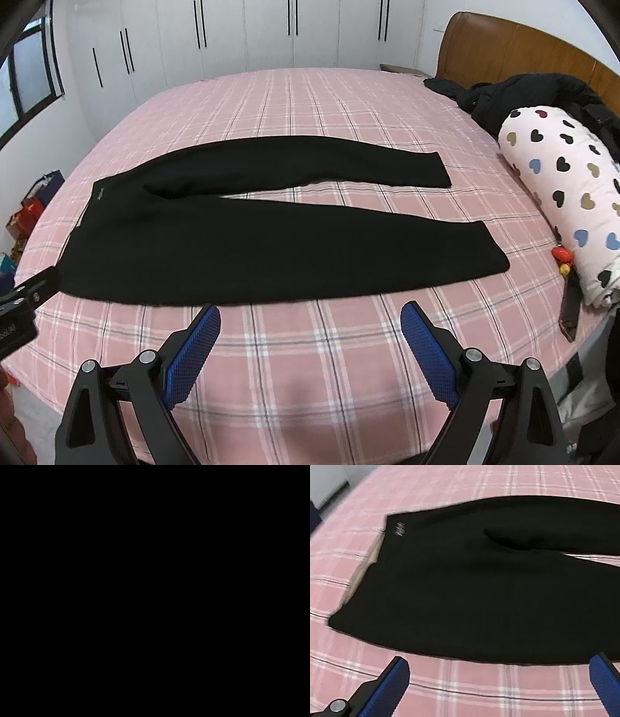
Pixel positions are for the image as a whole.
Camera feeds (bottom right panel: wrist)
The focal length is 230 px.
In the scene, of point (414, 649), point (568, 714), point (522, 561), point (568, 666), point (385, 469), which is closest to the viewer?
point (568, 714)

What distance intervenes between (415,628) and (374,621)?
0.082 meters

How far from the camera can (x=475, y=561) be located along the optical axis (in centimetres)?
40.0

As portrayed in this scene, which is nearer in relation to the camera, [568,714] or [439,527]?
[568,714]

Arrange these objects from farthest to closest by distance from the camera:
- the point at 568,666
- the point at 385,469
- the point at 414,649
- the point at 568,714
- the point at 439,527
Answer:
1. the point at 385,469
2. the point at 439,527
3. the point at 414,649
4. the point at 568,666
5. the point at 568,714

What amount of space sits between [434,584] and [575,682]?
0.276 m

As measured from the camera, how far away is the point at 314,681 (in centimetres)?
32.3

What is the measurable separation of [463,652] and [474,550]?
0.598 ft

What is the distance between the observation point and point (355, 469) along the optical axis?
233.3cm

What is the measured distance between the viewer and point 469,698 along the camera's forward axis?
0.282 metres

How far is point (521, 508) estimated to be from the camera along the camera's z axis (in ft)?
1.593

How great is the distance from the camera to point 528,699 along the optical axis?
10.58 inches

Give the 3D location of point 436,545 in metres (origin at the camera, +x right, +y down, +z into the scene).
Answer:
(-0.057, -0.091, 0.450)

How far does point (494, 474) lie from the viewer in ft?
2.182

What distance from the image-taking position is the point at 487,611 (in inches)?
13.76

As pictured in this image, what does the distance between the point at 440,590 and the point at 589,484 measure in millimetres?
550

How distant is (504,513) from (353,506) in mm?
551

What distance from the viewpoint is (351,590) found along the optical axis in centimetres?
44.1

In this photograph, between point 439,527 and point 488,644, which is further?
point 439,527

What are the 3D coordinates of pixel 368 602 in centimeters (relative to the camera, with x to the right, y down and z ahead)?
(-18.4, 2.2, 40.6)

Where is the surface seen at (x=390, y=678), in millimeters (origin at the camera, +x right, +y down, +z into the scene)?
(-36, 40, 97)

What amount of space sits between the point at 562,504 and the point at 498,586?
0.914 ft

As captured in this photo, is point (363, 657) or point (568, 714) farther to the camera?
point (363, 657)
